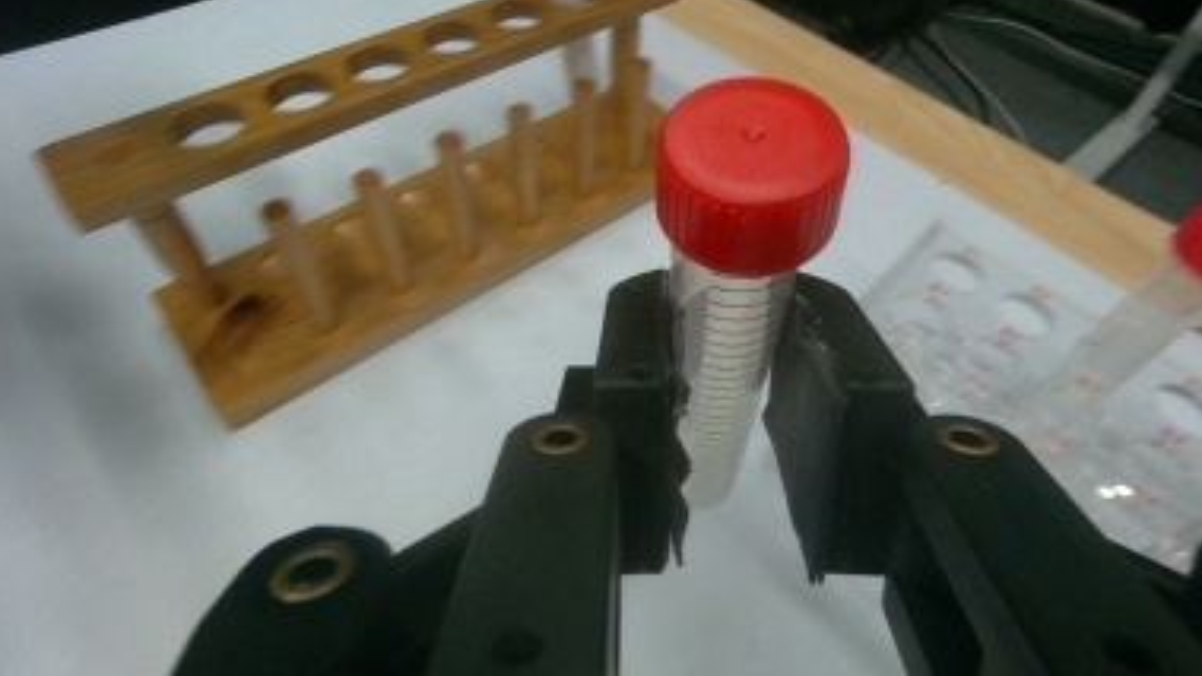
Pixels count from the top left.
- What would you say the width of the red cap near 753,144 is, in centimeters?
= 1.6
